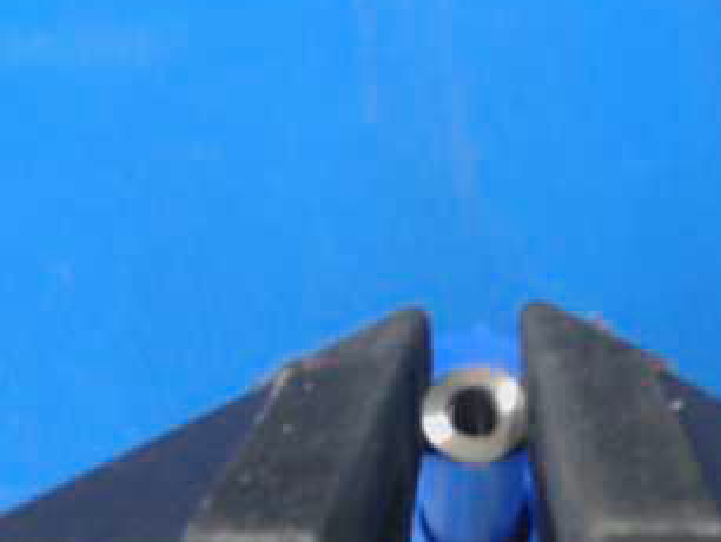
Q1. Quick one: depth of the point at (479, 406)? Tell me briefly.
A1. The depth is 143 millimetres.

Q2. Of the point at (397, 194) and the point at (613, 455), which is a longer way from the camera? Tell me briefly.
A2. The point at (397, 194) is further.

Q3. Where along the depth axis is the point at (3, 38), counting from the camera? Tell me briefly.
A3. The camera is 263 millimetres from the point at (3, 38).

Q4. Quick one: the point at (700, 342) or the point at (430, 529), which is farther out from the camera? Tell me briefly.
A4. The point at (700, 342).

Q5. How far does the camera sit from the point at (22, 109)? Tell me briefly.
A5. The point at (22, 109) sits about 256 millimetres away.

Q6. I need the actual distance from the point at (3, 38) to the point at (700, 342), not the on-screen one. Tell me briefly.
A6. Around 126 millimetres, point to point.

